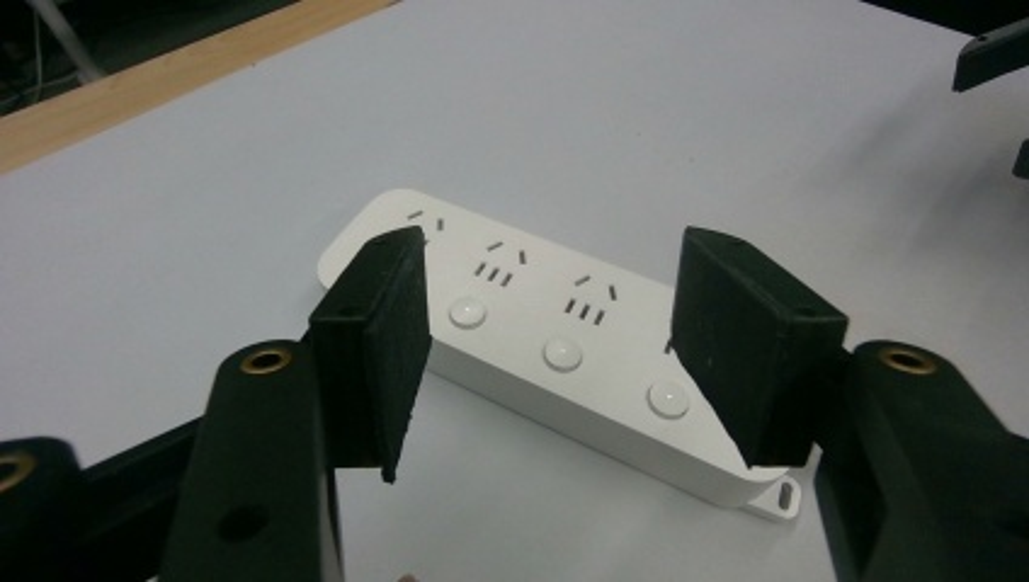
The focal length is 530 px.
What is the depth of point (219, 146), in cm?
32.8
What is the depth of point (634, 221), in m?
0.29
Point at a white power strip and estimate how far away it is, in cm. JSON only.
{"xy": [547, 321], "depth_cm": 21.4}
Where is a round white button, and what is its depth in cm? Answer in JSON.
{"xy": [666, 394], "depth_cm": 19.3}
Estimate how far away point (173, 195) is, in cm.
30.2
